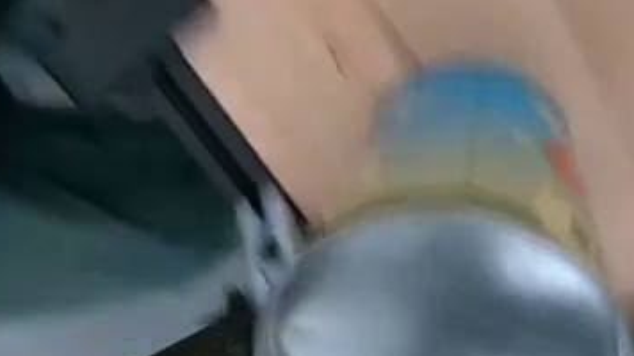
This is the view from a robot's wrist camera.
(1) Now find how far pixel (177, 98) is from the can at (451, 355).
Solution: 13.2 cm
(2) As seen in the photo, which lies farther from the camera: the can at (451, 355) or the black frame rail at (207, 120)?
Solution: the black frame rail
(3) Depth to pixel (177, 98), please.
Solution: 19.1 cm
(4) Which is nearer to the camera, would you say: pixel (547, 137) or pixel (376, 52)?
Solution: pixel (547, 137)
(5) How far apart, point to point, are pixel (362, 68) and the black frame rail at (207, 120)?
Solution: 5.3 cm
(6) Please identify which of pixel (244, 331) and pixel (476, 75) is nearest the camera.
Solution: pixel (244, 331)
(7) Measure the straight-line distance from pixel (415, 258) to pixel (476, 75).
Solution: 8.1 cm
